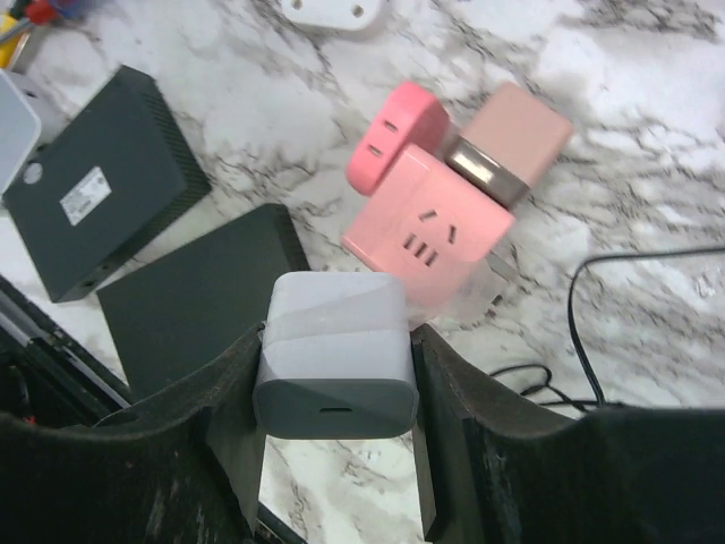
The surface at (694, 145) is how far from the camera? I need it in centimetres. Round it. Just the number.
21
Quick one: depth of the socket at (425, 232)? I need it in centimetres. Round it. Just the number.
20
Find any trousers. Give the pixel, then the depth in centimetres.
no trousers in view
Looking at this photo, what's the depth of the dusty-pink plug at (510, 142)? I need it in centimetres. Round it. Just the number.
20
